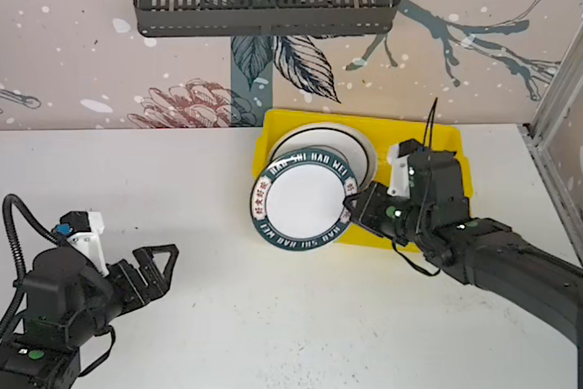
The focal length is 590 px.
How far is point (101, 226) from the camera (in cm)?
78.3
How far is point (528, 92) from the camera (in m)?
1.236
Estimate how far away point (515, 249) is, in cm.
63.2
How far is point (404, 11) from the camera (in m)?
1.099
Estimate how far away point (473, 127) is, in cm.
125.1
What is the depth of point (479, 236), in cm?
68.1
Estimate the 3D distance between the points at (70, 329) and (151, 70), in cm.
65.1
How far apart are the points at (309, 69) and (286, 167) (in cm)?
28.0
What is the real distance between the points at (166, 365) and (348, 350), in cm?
28.5
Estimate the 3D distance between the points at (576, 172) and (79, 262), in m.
0.992
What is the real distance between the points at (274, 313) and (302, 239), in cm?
13.9
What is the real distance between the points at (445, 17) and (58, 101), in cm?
78.2
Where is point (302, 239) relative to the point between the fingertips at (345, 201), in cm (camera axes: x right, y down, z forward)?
-7.0, 5.9, -0.7
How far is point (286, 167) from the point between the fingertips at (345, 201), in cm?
12.4
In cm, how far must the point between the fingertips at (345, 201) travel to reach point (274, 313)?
21.9
